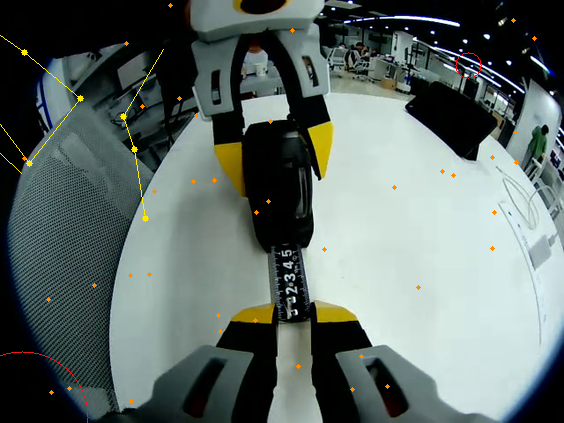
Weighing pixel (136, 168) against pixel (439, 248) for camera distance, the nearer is pixel (439, 248).
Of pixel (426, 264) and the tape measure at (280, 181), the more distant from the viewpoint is pixel (426, 264).
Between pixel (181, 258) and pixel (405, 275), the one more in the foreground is pixel (405, 275).
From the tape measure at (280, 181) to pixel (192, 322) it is 13 centimeters.
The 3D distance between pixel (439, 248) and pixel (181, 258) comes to 25 centimeters.
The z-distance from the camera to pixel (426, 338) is 10 centimeters.
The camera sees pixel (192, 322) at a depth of 12 centimeters.
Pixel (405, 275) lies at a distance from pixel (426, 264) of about 3 centimeters.
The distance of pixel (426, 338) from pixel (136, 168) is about 42 centimeters.
